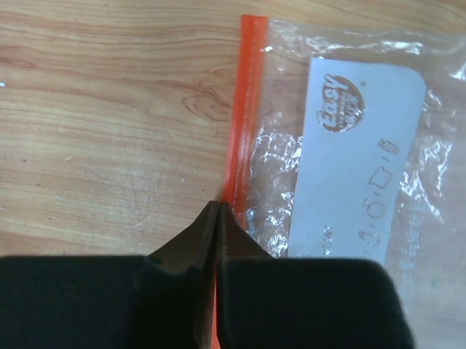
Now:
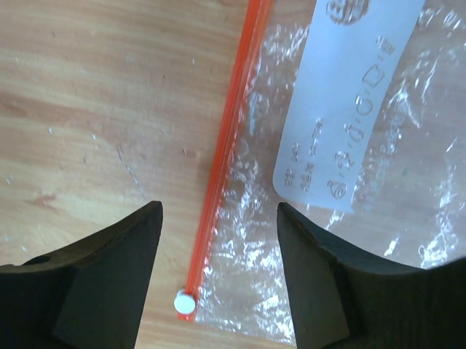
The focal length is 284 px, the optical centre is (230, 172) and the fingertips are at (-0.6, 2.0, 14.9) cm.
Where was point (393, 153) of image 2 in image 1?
[417, 254]
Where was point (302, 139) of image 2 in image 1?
[311, 250]
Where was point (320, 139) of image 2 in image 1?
[332, 249]
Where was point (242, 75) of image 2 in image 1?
[235, 189]
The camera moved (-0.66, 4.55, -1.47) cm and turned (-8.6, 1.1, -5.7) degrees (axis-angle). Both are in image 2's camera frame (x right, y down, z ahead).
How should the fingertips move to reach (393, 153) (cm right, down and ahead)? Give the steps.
Same point in image 1: (417, 254)
Lens distortion: small
Corrected for the turn = (417, 254) rotated by (8.6, -1.1, 5.7) degrees = (396, 226)
Parallax in y = 226 − 153 = 73 px
Pixels from centre = 226 − 172 = 54 px
Depth = (focal length × move down − pixels from centre × move ahead) ÷ parallax = (284 × 4.55 − 54 × (-1.47)) ÷ 73 = (1292.2 − (-79.38)) ÷ 73 = 1371.58 ÷ 73 = 18.8 cm
Right of the camera = (x − centre x) × depth ÷ focal length = (393 − 230) × 18.8 ÷ 284 = 10.8 cm
Down from the camera = (y − centre y) × depth ÷ focal length = (153 − 172) × 18.8 ÷ 284 = -1.3 cm
Offset = (right, down, depth) − fingertips = (10.8, -1.3, 18.8) − (-0.6, 2.0, 14.9) = (11.4, -3.3, 3.9) cm
Is that point where the fingertips would close? no
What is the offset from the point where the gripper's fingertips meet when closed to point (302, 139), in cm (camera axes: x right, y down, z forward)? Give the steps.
Same point in image 1: (311, 250)
Lens distortion: small
Corrected for the turn = (311, 250) rotated by (8.6, -1.1, 5.7) degrees = (297, 212)
Parallax in y = 212 − 139 = 73 px
Pixels from centre = 212 − 172 = 40 px
Depth = (focal length × move down − pixels from centre × move ahead) ÷ parallax = (284 × 4.55 − 40 × (-1.47)) ÷ 73 = (1292.2 − (-58.8)) ÷ 73 = 1351 ÷ 73 = 18.5 cm
Right of the camera = (x − centre x) × depth ÷ focal length = (302 − 230) × 18.5 ÷ 284 = 4.7 cm
Down from the camera = (y − centre y) × depth ÷ focal length = (139 − 172) × 18.5 ÷ 284 = -2.1 cm
Offset = (right, down, depth) − fingertips = (4.7, -2.1, 18.5) − (-0.6, 2.0, 14.9) = (5.3, -4.1, 3.6) cm
Is that point where the fingertips would close? no
